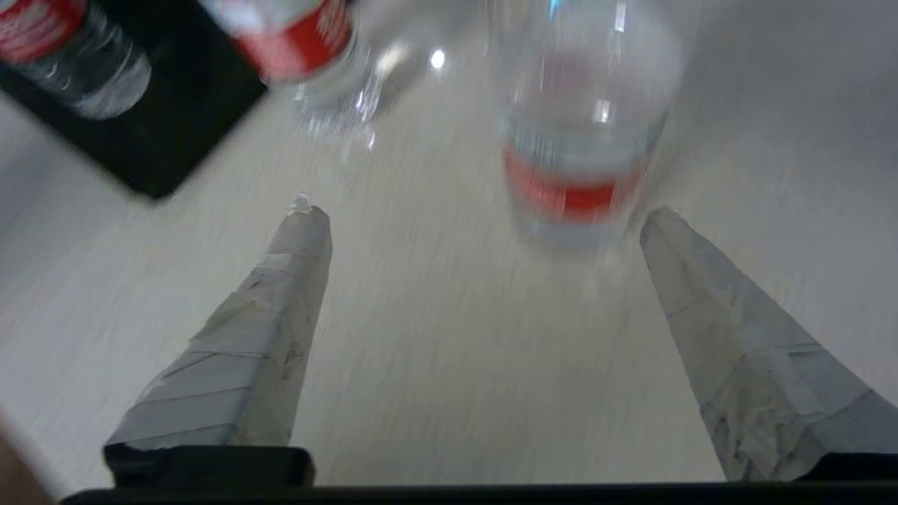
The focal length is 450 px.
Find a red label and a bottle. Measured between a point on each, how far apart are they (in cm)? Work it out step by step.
Red label: at (578, 200), depth ≈ 17.8 cm
Bottle: at (66, 48), depth ≈ 29.8 cm
Offset across the image ≈ 32.6 cm
Depth offset = 29.8 - 17.8 = 12.0 cm
Distance = √(offset across the image² + depth offset²) = √(32.6² + 12.0²) = 34.7 cm
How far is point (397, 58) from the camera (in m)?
0.335
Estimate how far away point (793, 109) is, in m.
0.259
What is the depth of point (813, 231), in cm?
22.9
